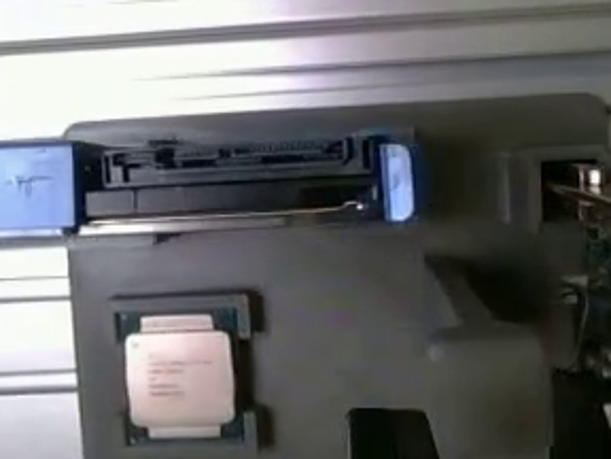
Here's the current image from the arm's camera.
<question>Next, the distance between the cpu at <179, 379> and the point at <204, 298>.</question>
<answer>3.3cm</answer>
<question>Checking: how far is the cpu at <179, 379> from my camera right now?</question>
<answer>32.7cm</answer>
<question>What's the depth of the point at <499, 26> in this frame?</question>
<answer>32.7cm</answer>
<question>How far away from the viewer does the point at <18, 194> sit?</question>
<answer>18.1cm</answer>
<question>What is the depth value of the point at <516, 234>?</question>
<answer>32.6cm</answer>
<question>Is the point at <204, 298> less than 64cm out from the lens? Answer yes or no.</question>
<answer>Yes</answer>
